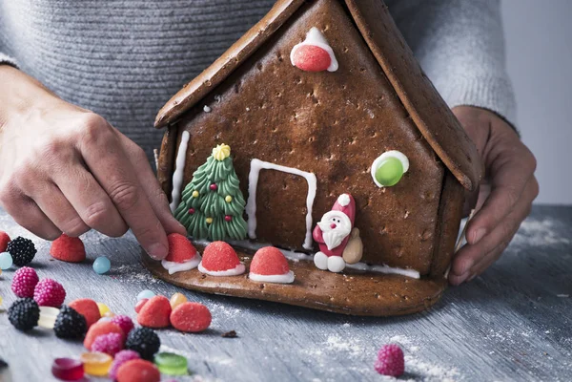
Taking the pink berry candy at pixel (312, 58) as the reference, how far behind it is the point at (222, 35) in depth?
(a) 6.8 centimetres
(b) 1.6 centimetres
(c) 14.1 centimetres
(d) 3.3 centimetres
c
How far into the scene is the blackberry shaped candy at pixel (143, 342), counting from the camera?
(a) 61.8 centimetres
(b) 43.3 centimetres
a
what depth is the santa claus sugar figurine at
(a) 72.2 centimetres
(b) 37.2 centimetres
a
What's the camera depth reading for the point at (112, 244)?
(a) 739.3 centimetres
(b) 350.5 centimetres
(c) 78.8 centimetres
(d) 166.2 centimetres
c
Please give distance of the blackberry shaped candy at pixel (143, 342) from the santa claus sugar figurine at pixel (337, 237).
(a) 28.2 centimetres
(b) 50.4 centimetres
(c) 15.8 centimetres
(d) 90.1 centimetres
c
So how far is the pink berry candy at pixel (312, 58) from the point at (112, 244)?
(a) 9.3 centimetres
(b) 40.9 centimetres
(c) 85.8 centimetres
(d) 19.5 centimetres
d
What depth would a depth sensor at the camera report for the point at (519, 323)?
(a) 342.7 centimetres
(b) 119.9 centimetres
(c) 70.9 centimetres
(d) 202.7 centimetres
c
How far do you reckon the point at (222, 35) is from the point at (166, 282)?
(a) 21.0 centimetres
(b) 45.6 centimetres
(c) 9.6 centimetres
(d) 99.4 centimetres
a
